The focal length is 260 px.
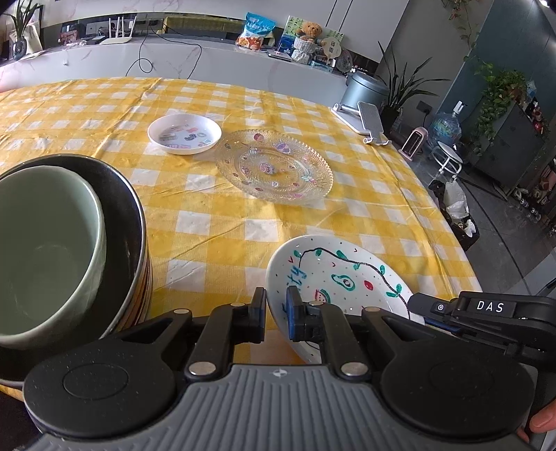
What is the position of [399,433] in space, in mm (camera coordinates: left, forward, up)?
(-24, 36, -40)

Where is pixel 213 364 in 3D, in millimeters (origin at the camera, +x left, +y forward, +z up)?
(17, 61, -35)

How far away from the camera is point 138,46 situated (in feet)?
3.36

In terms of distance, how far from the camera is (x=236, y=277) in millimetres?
206

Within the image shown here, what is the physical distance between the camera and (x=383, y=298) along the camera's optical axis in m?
0.19

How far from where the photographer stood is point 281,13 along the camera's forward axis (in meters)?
1.20

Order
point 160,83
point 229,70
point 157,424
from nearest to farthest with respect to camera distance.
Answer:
point 157,424, point 160,83, point 229,70

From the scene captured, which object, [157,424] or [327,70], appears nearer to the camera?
[157,424]

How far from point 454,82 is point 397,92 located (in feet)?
2.28

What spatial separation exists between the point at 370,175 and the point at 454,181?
66.3 cm

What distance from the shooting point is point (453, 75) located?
155.1cm

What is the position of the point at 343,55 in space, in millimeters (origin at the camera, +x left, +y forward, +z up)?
(-437, 1430, 1198)

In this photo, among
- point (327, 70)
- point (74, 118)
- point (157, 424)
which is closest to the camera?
point (157, 424)

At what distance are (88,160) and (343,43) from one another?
1878mm

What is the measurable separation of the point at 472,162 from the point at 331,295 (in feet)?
8.69

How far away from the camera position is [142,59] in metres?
1.09

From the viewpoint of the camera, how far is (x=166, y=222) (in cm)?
21.9

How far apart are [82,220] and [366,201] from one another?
1.045 feet

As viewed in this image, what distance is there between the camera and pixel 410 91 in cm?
147.6

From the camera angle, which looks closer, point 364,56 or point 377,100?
point 377,100

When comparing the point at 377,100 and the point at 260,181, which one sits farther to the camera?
the point at 377,100

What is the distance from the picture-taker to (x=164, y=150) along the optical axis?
27.3 cm

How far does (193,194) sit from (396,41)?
1.99 m
